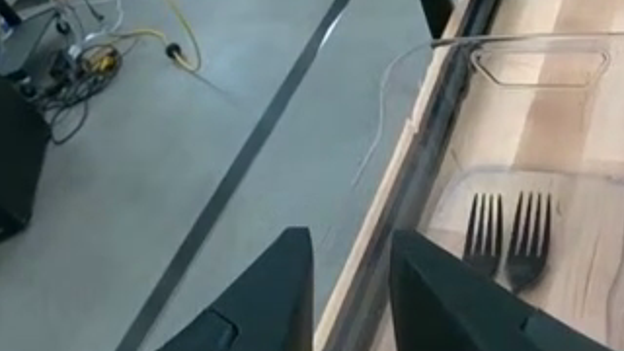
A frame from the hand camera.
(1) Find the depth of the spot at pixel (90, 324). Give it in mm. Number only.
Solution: 1787
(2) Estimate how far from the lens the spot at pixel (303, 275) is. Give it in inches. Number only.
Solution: 3.4
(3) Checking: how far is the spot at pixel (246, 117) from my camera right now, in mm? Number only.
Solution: 2116
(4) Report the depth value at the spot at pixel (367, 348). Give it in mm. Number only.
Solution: 394
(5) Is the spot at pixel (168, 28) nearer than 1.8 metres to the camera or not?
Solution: No.
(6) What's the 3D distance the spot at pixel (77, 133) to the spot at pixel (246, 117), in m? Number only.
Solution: 0.831
